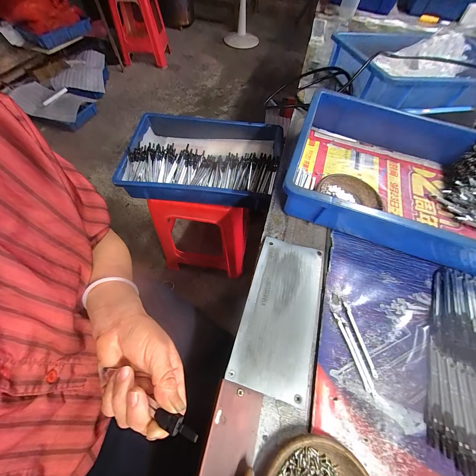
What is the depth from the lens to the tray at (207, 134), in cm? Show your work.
Edge pixels: (124, 153), (277, 168)
Actual size parallel to the image plane ~ 44.6 cm
Size in the image = sqrt((277 - 124)**2 + (168 - 153)**2) = 154 px
Focal length ~ 200 px
Depth = focal length * actual size / size in the image = 200 * 44.6 / 154 = 57.9 cm
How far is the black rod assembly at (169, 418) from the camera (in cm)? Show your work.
Edge pixels: (148, 397), (196, 441)
Actual size parallel to the image plane ~ 5.7 cm
Size in the image = sqrt((196 - 148)**2 + (441 - 397)**2) = 65 px
Depth = focal length * actual size / size in the image = 200 * 5.7 / 65 = 17.5 cm
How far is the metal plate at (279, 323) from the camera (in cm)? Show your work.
Edge pixels: (308, 247), (265, 395)
Actual size parallel to the image plane ~ 21.2 cm
Size in the image = sqrt((308 - 265)**2 + (395 - 247)**2) = 154 px
Depth = focal length * actual size / size in the image = 200 * 21.2 / 154 = 27.5 cm
